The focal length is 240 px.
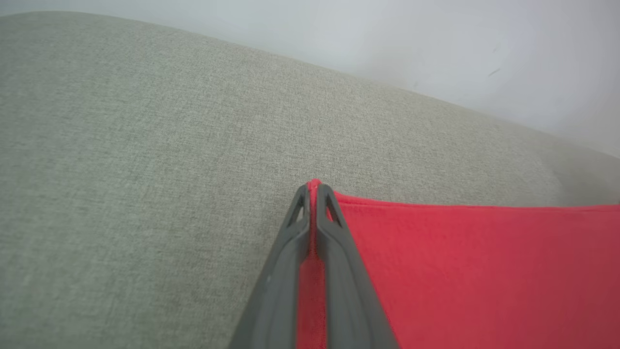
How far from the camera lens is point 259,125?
6.25 inches

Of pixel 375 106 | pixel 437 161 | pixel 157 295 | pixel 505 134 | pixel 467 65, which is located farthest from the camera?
pixel 467 65

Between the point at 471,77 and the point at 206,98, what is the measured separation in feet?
1.460

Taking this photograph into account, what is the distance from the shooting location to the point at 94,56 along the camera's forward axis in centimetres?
16.7

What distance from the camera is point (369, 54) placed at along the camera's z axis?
37.6cm

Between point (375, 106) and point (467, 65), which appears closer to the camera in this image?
point (375, 106)

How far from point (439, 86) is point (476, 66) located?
63mm

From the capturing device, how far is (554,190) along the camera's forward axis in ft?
0.684

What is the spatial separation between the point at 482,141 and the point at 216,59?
10.02 inches

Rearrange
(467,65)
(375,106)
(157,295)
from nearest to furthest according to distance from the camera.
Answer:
(157,295) < (375,106) < (467,65)

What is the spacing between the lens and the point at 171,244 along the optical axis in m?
0.108

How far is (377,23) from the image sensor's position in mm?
338

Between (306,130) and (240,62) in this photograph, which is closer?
(306,130)

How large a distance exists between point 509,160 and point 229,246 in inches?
10.04

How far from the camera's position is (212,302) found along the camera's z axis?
0.324ft

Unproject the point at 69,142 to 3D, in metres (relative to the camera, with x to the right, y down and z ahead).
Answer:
(-0.131, -0.013, 0.124)

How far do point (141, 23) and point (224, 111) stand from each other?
143 millimetres

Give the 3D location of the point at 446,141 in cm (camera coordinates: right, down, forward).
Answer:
(12.1, -2.2, 20.4)

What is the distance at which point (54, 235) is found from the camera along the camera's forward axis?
0.099 meters

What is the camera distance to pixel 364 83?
23.0cm

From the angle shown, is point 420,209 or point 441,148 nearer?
point 420,209

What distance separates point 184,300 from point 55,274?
0.054 metres

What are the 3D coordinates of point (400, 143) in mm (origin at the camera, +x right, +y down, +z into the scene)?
(73, -19, 185)
